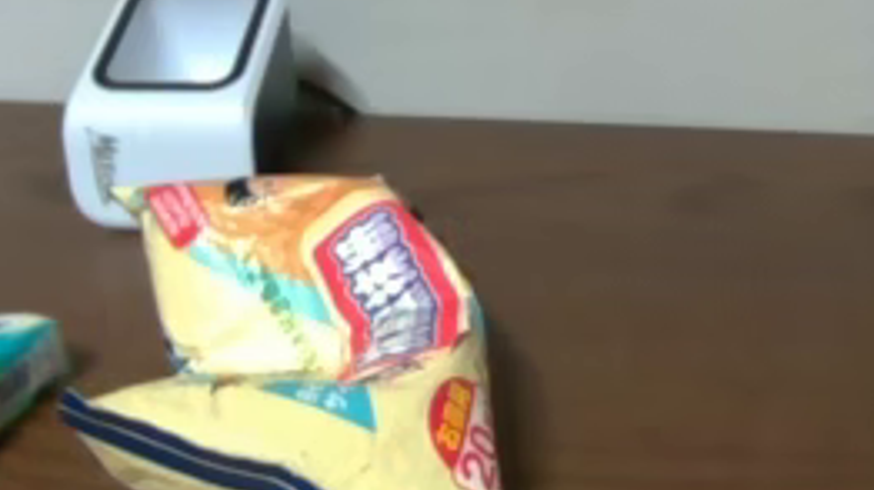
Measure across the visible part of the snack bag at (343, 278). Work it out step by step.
True size ≈ 10.7 cm
Opposite edges: (155, 278), (462, 278)
Size in pixels = 462 − 155 = 307 px
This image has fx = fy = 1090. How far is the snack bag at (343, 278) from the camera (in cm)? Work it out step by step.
Distance from the camera = focal length × true size / size in pixels = 1090 × 10.7 / 307 = 38.0 cm
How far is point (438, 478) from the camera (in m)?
0.29
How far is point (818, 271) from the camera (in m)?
0.47
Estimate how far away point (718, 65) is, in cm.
58.9
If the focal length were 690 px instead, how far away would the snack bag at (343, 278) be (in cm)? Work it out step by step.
Distance from the camera = focal length × true size / size in pixels = 690 × 10.7 / 307 = 24.0 cm
